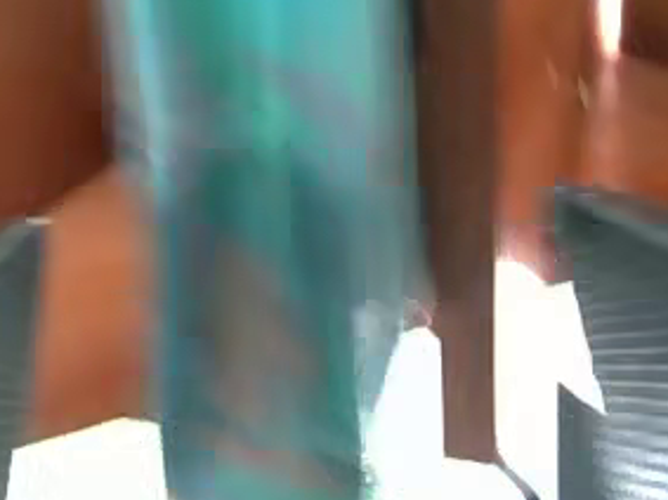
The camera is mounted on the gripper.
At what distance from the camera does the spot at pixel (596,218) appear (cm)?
10.0 cm
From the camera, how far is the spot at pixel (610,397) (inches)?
3.8 in
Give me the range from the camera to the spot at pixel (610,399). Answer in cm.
9.7 cm
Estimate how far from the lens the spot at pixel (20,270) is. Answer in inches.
3.7 in
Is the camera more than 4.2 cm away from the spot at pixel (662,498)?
Yes
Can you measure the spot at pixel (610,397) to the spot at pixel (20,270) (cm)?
6.0 cm
